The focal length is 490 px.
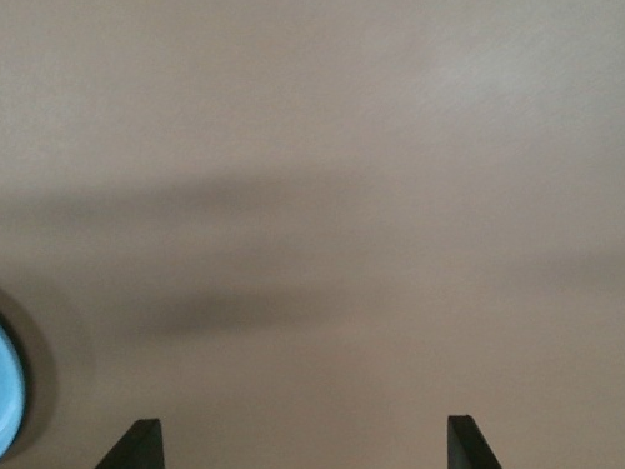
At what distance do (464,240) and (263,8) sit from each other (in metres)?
0.233

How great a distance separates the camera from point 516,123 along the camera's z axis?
1.176 ft

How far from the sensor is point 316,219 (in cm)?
38.9

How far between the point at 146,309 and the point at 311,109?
21.8 cm

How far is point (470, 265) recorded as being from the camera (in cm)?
38.5

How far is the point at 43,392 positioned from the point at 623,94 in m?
0.545

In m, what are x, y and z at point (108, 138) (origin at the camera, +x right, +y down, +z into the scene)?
(-0.160, -0.075, 0.390)

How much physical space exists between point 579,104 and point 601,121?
0.073ft

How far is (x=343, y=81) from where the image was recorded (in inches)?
14.33

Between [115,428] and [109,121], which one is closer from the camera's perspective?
[109,121]

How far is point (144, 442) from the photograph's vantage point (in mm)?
135

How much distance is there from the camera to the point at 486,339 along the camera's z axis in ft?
1.303

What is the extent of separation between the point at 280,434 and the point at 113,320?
7.04 inches

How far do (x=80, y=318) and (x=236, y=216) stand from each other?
6.61 inches

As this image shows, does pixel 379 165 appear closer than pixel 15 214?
Yes

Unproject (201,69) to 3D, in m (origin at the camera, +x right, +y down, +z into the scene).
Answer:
(-0.083, -0.124, 0.372)

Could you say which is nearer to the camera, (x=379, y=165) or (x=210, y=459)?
(x=379, y=165)

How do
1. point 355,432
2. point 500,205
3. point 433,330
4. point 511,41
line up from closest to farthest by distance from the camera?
point 511,41, point 500,205, point 433,330, point 355,432

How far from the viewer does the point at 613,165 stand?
0.358 m

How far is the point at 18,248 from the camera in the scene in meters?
0.417

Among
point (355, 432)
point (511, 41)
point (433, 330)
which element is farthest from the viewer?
point (355, 432)

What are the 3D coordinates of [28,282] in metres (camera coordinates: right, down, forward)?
(-0.243, 0.041, 0.423)

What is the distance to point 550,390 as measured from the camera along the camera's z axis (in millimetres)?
402
